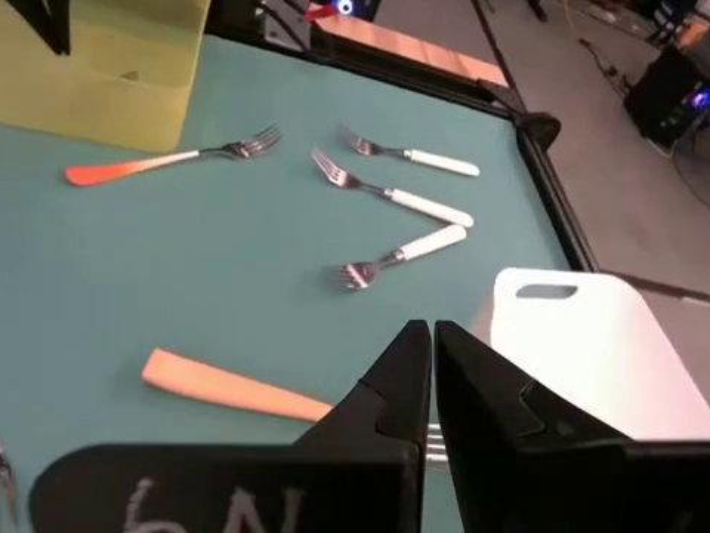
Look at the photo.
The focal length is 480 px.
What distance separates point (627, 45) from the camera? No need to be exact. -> 430 centimeters
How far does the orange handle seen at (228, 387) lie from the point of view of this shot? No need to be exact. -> 29 centimeters
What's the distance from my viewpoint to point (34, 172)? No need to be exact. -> 36 centimeters
